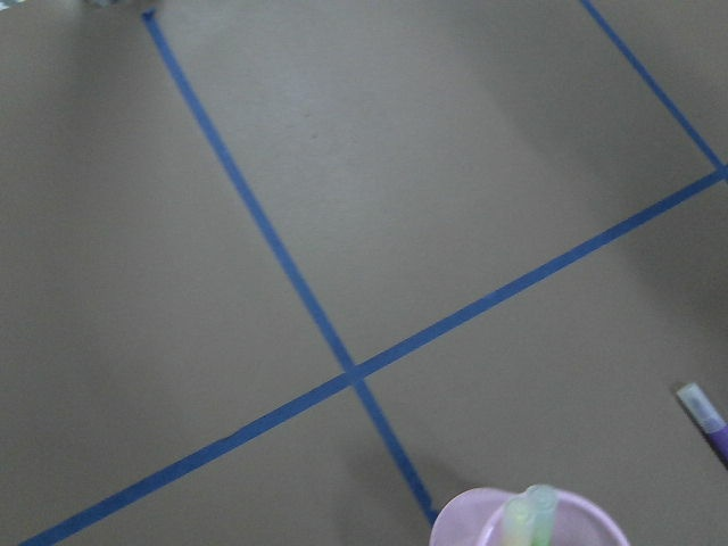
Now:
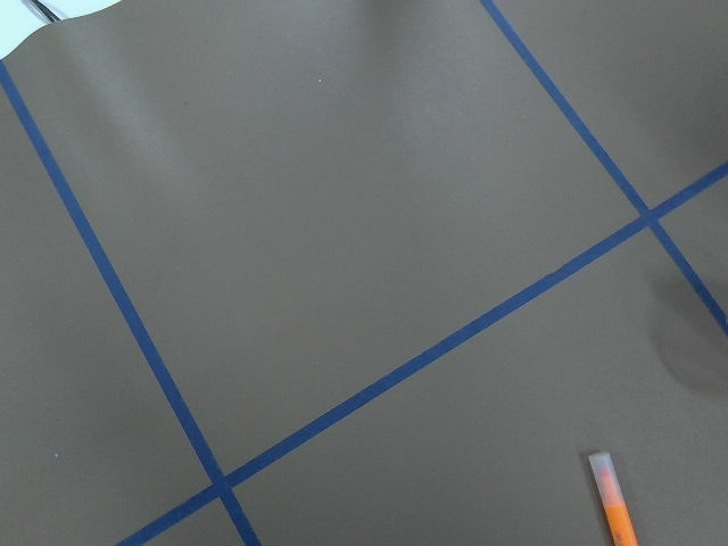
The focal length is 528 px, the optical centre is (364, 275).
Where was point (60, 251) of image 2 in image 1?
out of view
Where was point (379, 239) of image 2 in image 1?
[52, 367]
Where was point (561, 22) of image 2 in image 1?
[318, 136]
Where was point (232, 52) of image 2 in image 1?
out of view
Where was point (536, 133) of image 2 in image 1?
[267, 255]
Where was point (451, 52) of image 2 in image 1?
[187, 158]
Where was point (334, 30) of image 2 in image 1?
[58, 121]
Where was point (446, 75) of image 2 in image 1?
[176, 182]
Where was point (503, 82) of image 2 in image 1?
[240, 195]
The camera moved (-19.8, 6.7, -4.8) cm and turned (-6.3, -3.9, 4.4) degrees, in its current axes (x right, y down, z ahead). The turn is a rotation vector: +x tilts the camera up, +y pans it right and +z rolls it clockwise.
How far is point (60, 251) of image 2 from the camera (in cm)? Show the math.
Same point in image 1: out of view, so can't triangulate
Estimated depth ≈ 41.8 cm
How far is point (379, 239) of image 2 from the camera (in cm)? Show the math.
Same point in image 1: (52, 367)
Lens distortion: small
Without the rotation = (52, 367) rotated by (6.3, 3.9, -4.4) degrees = (108, 327)
Shift in x = 108 − 379 = -271 px
Pixels from centre = 108 − 364 = -256 px
Depth = (focal length × move right − pixels from centre × move ahead) ÷ shift = (528 × (-19.8) − (-256) × (-4.8)) ÷ (-271) = (-10454.4 − 1228.8) ÷ (-271) = -11683.2 ÷ (-271) = 43.1 cm
